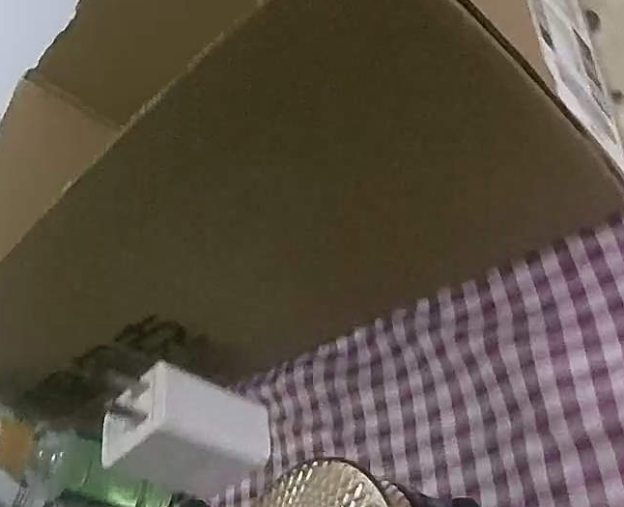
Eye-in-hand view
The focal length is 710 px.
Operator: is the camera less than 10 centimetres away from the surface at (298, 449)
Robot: no
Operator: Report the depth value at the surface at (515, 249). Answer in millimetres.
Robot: 231 millimetres
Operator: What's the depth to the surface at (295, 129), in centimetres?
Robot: 19.3 centimetres
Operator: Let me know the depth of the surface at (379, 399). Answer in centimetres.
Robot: 25.6 centimetres
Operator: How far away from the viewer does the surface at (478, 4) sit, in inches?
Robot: 6.4 inches
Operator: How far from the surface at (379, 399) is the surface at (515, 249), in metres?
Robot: 0.072 metres
